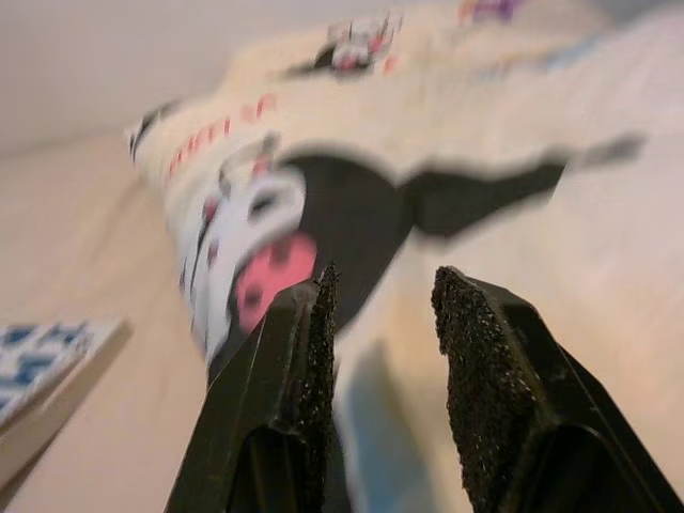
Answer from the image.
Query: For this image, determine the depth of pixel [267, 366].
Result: 6.8 centimetres
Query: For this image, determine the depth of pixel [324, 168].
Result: 20.8 centimetres
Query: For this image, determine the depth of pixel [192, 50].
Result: 86.7 centimetres
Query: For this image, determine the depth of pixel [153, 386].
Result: 29.0 centimetres
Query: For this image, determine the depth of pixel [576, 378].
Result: 6.6 centimetres
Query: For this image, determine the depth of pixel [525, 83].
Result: 23.6 centimetres
